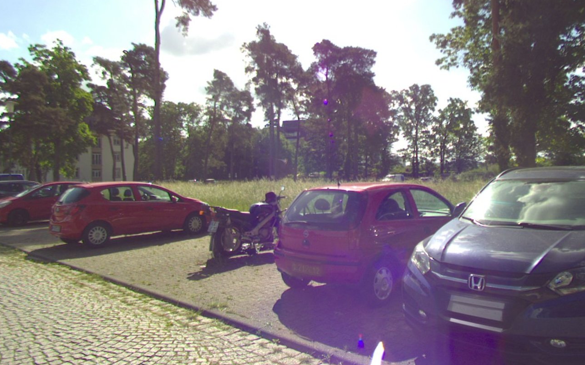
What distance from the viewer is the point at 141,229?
1148 cm

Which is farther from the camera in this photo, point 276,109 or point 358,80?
point 276,109

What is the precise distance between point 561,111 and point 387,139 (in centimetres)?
3467

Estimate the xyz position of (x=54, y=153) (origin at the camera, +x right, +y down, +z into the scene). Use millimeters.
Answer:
(-30451, -3685, 61450)

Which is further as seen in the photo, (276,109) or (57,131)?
(276,109)

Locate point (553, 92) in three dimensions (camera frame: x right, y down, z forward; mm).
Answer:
(14477, -4826, 23829)

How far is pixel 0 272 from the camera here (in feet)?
27.8

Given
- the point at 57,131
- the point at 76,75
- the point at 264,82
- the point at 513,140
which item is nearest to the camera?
the point at 513,140

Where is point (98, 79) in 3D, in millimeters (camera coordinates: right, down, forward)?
(-31658, -16523, 77128)

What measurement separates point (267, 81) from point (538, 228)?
6264cm

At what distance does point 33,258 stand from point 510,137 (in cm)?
1986

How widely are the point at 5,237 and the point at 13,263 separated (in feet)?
21.0

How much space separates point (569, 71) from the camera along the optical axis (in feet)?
84.0

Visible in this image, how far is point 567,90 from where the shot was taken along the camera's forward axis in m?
27.7

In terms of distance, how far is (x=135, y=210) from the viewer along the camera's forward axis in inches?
448

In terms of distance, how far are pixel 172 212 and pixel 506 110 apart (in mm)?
16545

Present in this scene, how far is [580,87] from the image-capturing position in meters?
25.5

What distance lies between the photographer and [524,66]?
65.6ft

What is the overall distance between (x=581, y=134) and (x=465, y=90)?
7432 millimetres

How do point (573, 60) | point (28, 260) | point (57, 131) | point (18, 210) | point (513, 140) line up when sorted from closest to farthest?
1. point (28, 260)
2. point (18, 210)
3. point (513, 140)
4. point (573, 60)
5. point (57, 131)

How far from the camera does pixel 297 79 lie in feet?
194

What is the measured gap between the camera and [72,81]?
6128 centimetres
